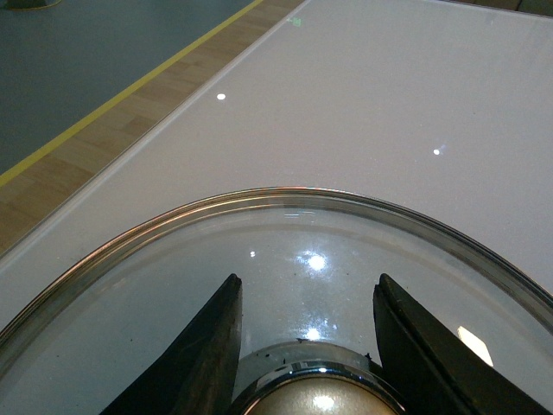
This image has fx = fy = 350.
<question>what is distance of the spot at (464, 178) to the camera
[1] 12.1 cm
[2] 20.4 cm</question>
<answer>2</answer>
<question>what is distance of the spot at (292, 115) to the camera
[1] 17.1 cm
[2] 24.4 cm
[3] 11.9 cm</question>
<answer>2</answer>
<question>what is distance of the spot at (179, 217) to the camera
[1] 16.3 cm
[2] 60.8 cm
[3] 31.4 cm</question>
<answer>1</answer>
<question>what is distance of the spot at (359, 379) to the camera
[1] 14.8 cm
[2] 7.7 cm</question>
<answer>2</answer>
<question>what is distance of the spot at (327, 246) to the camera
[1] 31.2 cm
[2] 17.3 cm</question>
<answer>2</answer>
